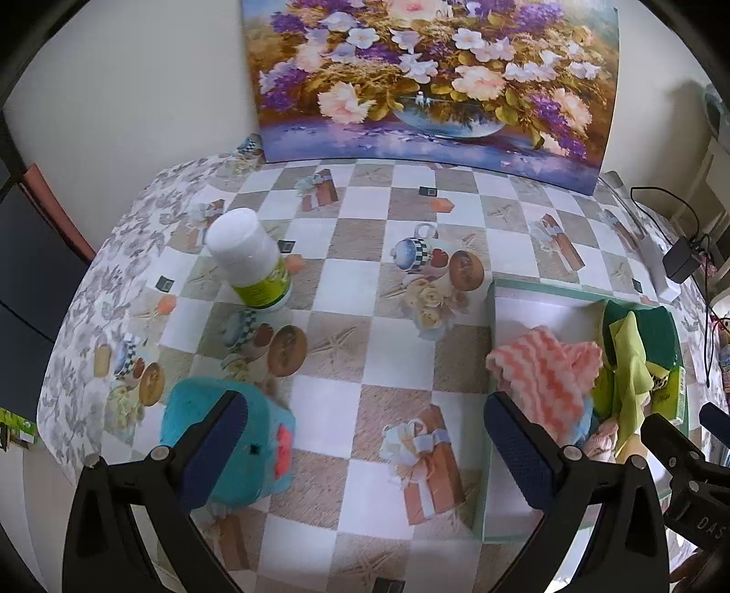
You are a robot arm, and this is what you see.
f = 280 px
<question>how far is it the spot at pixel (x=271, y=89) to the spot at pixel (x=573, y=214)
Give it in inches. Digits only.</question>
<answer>20.3</answer>
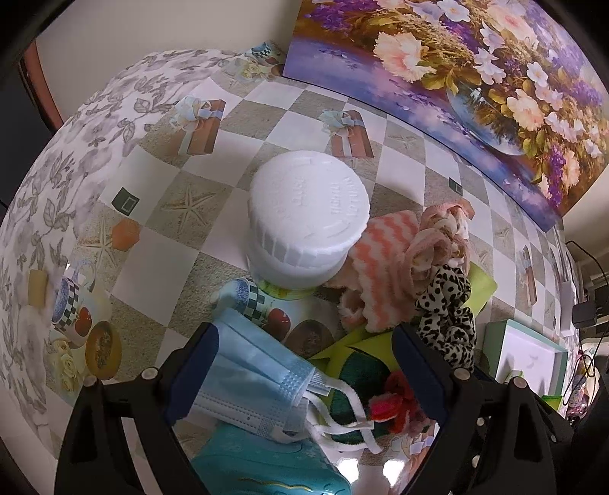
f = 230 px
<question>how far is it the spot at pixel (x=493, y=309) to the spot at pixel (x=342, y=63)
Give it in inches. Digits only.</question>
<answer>14.9</answer>
